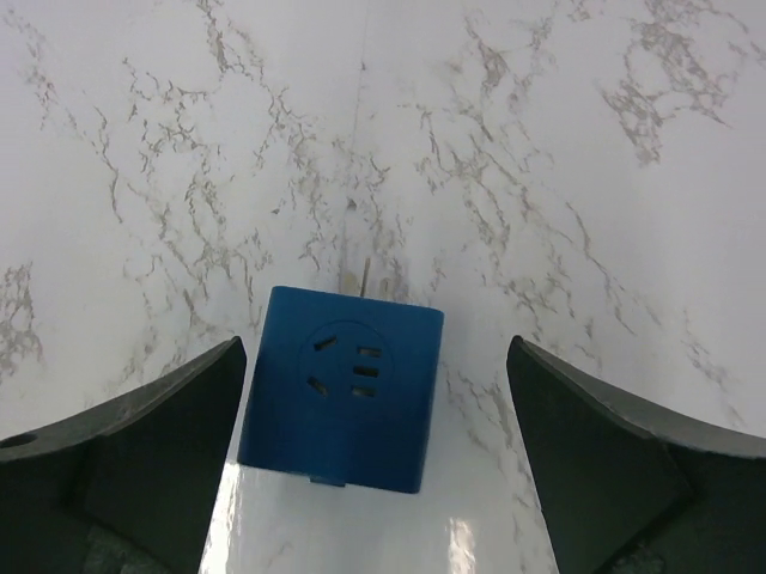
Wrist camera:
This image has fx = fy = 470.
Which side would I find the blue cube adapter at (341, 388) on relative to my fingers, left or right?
Left.
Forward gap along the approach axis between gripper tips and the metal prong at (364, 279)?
Approx. 66 mm.
